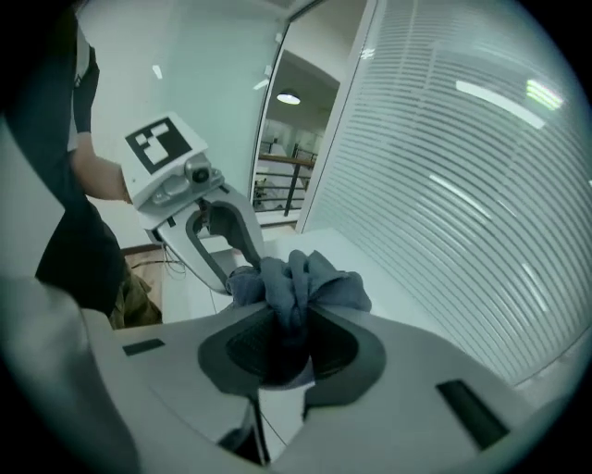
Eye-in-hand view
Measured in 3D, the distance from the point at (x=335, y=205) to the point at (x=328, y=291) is 466 millimetres.
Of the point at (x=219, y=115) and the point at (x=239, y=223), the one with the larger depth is the point at (x=219, y=115).
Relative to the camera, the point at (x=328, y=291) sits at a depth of 103 millimetres.
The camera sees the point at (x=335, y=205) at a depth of 523 millimetres.
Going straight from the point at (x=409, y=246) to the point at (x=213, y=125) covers 1396 millimetres.
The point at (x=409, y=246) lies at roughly 332 millimetres from the camera.
